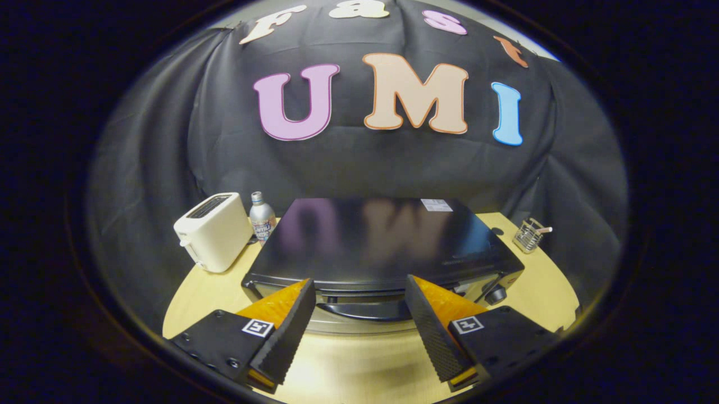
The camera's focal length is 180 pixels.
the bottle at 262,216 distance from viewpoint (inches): 14.6
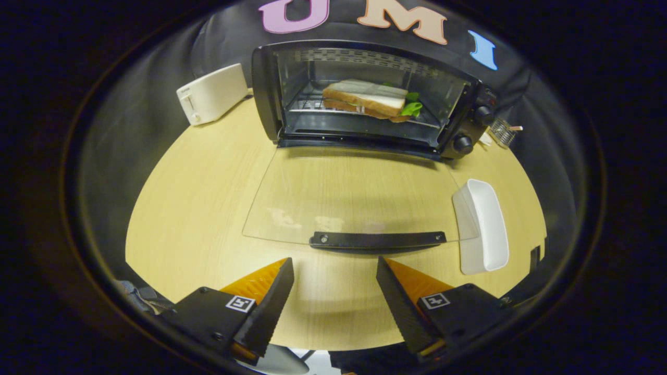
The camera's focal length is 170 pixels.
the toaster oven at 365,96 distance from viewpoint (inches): 6.8
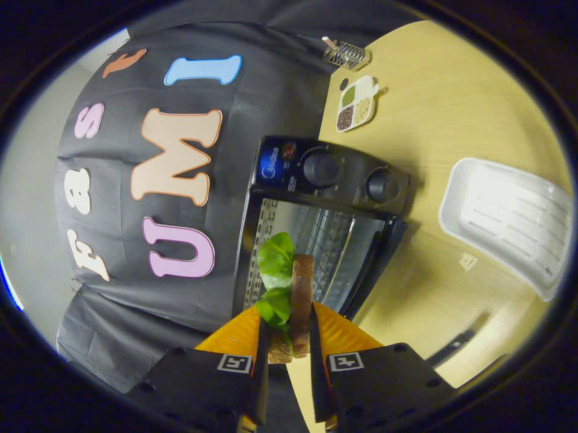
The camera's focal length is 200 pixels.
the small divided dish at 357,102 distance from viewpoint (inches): 14.0
